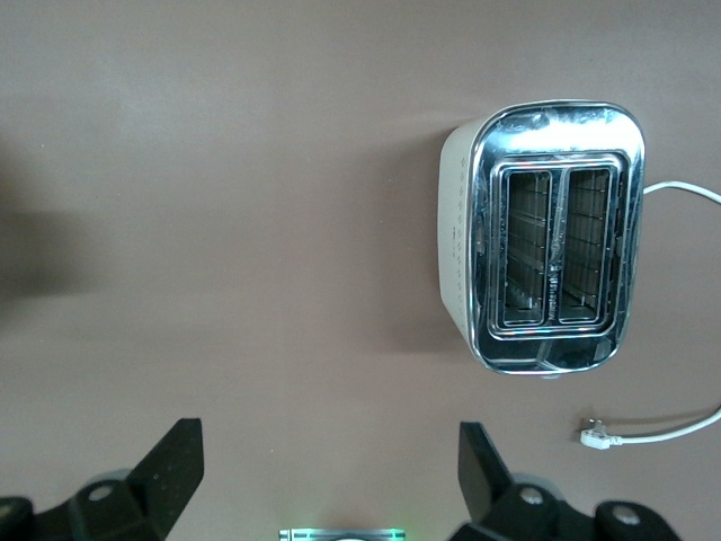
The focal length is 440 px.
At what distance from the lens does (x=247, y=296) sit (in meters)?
0.581

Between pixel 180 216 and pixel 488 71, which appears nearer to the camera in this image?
pixel 488 71

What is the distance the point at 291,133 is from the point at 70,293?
363 millimetres

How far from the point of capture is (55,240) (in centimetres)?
55.8

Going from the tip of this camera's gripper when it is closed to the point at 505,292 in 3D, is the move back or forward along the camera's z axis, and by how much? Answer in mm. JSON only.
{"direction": "forward", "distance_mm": 240}

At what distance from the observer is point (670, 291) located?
0.587 metres

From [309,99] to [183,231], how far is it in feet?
0.757

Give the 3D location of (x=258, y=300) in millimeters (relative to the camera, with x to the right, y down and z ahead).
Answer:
(-140, 37, 582)

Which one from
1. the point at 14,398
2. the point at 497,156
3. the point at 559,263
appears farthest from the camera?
the point at 14,398

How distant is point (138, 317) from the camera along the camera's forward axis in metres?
0.584

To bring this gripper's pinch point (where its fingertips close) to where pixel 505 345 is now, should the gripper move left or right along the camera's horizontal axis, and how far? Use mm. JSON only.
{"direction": "right", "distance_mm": 145}

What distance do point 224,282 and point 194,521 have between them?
15.18 inches

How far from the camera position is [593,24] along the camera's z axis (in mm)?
510

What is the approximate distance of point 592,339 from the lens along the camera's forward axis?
410 millimetres

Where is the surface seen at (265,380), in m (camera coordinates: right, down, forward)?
(-0.137, 0.151, 0.609)

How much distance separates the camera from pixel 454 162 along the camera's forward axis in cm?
44.4

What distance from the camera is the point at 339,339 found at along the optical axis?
1.958ft

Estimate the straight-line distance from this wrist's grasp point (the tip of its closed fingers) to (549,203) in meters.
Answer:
0.310

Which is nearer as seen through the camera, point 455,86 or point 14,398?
point 455,86

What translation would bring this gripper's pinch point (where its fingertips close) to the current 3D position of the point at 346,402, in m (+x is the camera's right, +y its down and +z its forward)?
(-0.013, 0.126, 0.455)

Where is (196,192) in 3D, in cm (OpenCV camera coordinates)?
(-21.0, -10.1, 54.8)

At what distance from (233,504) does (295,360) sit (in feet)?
0.845

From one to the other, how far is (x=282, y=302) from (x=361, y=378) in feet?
0.501

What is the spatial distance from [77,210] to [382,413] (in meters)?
0.487

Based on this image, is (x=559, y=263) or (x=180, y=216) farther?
(x=180, y=216)

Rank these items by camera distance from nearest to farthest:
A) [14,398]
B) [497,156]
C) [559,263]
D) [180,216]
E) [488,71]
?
1. [497,156]
2. [559,263]
3. [488,71]
4. [180,216]
5. [14,398]

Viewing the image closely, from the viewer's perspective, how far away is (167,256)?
1.857 feet
